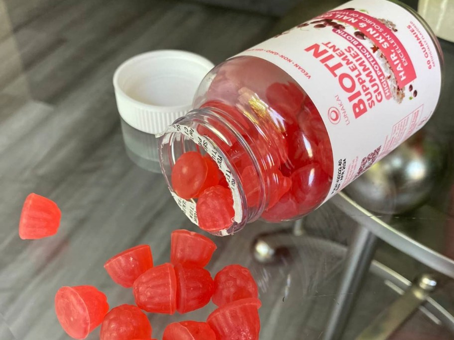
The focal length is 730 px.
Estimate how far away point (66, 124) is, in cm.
34.1
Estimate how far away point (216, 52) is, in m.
0.387
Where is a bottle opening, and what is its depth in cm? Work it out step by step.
Position in the image: (209, 171)
Opposite edges: (186, 116), (233, 233)
Size in pixels = sqrt((233 - 186)^2 + (233 - 116)^2) = 126 px
Physical size: about 4.3 cm
Depth = focal length * physical size / size in pixels = 730 * 4.3 / 126 = 24.9 cm
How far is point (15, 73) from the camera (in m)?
0.372
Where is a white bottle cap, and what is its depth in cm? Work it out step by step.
Position in the image: (158, 87)
Opposite edges: (119, 112), (204, 57)
Size in pixels = sqrt((204 - 119)^2 + (112 - 57)^2) = 101 px
Physical size: about 4.7 cm
Depth = focal length * physical size / size in pixels = 730 * 4.7 / 101 = 34.0 cm
